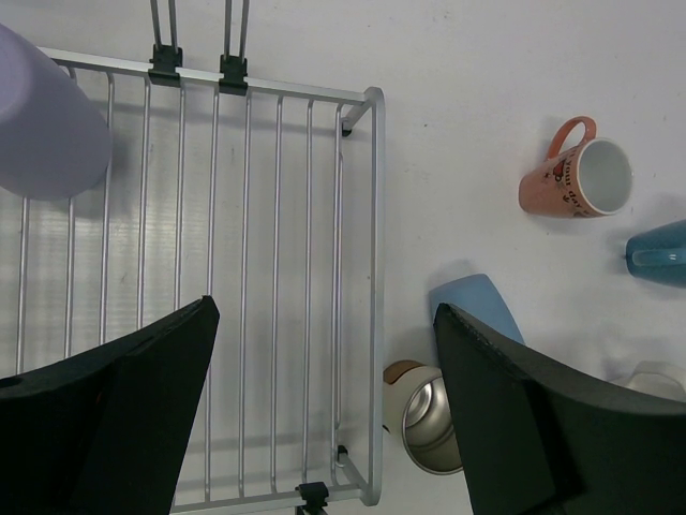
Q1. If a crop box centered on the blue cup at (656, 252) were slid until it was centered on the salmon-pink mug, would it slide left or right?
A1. left

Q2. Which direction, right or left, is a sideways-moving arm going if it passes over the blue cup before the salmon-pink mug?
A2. left

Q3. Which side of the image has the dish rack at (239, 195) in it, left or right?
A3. left

